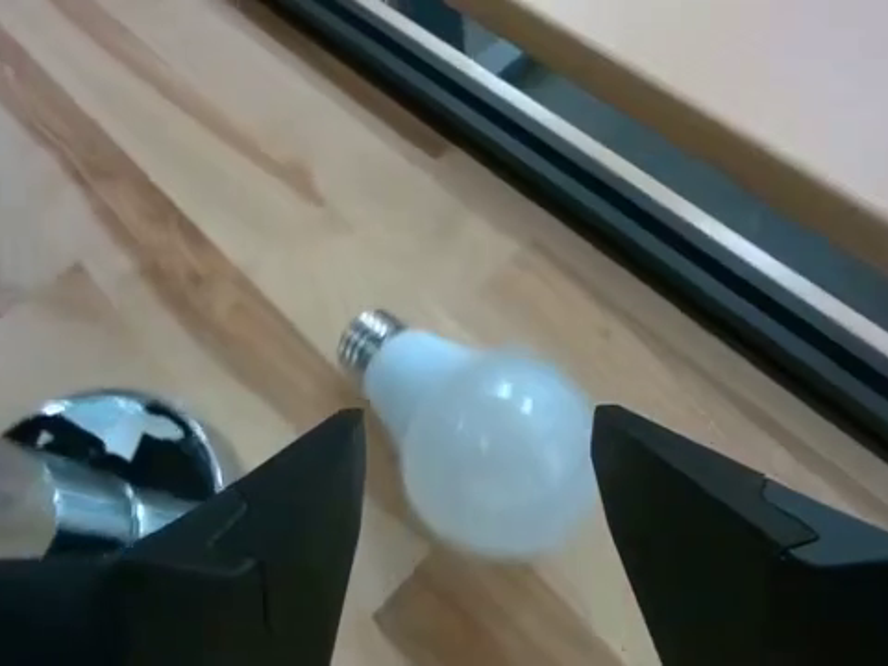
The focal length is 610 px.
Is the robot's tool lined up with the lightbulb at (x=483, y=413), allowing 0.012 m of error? no
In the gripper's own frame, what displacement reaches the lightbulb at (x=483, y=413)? right 0.001 m, down 0.025 m, forward 0.054 m
